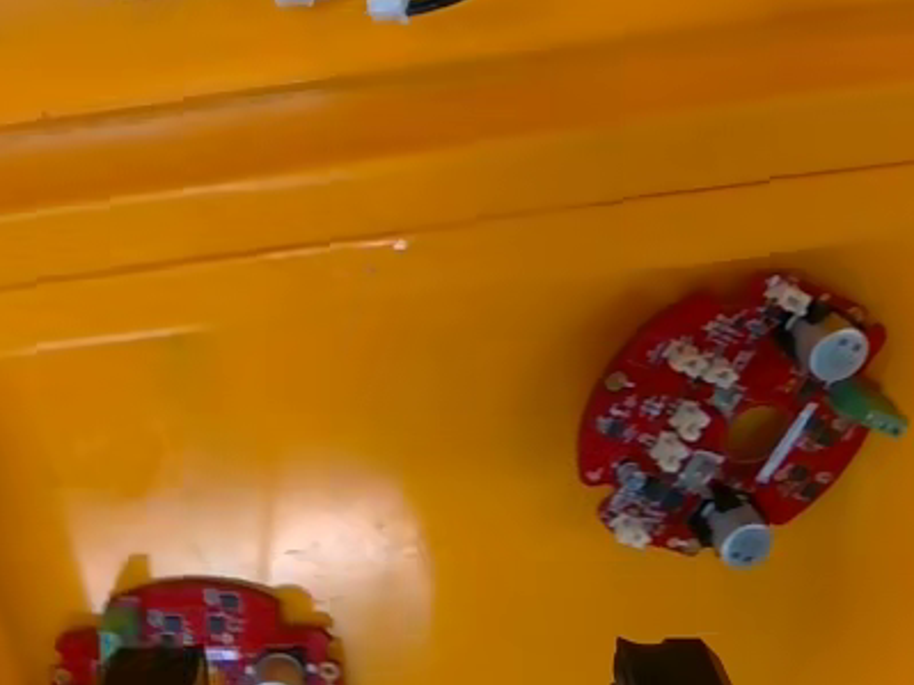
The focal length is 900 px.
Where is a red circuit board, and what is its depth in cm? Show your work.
Position in the image: (621, 434)
Edges: (613, 529), (844, 298)
Size in pixels = sqrt((844 - 613)^2 + (529 - 298)^2) = 327 px
Physical size: about 9.1 cm
Depth = focal length * physical size / size in pixels = 900 * 9.1 / 327 = 25.0 cm
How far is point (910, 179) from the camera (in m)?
0.17
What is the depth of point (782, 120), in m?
0.17
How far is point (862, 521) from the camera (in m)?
0.28
